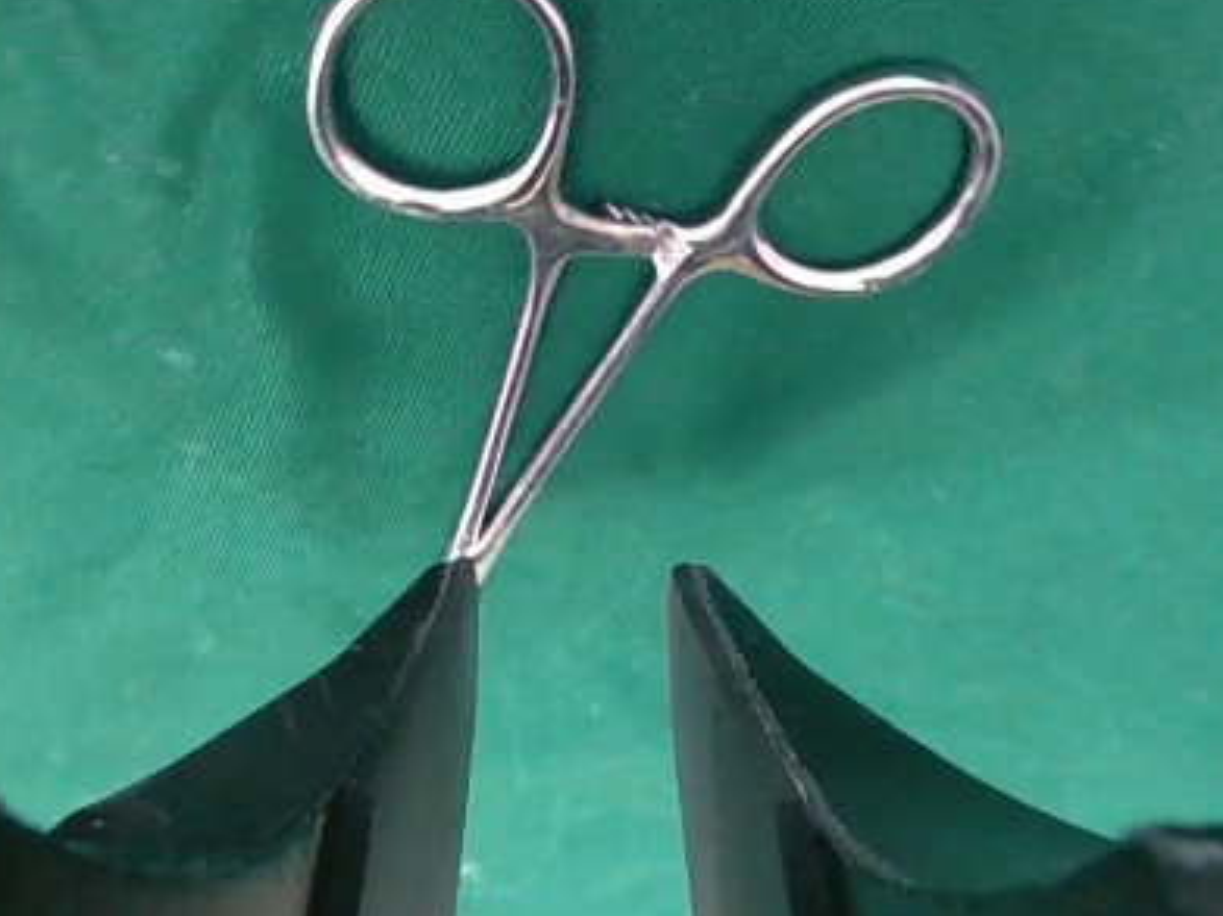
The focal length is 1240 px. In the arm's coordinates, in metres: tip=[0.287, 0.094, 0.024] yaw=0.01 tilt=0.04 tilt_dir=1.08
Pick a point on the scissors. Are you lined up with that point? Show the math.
Scissors: at (527, 195)
Spot straight below the gripper: (568, 497)
Offset right in the image ≈ -0.003 m
Offset up in the image ≈ 0.051 m
Image right, in the arm's axes = (cos(yaw), sin(yaw)) = (cos(0.01), sin(0.01)) = (1.000, 0.010)
Image up, in the arm's axes = (-sin(yaw), cos(yaw)) = (-0.010, 1.000)
Move = offset right × image right + offset up × image up = -0.003 × (1.000, 0.010) + 0.051 × (-0.010, 1.000) = (-0.004, 0.051) m
Goal = tip + move = (0.287, 0.094) + (-0.004, 0.051) = (0.283, 0.145) m
Length of the move = √((-0.004)² + 0.051²) = 0.051 m
Lined up (within 0.02 m)? 0.051 ≥ 0.02, so no
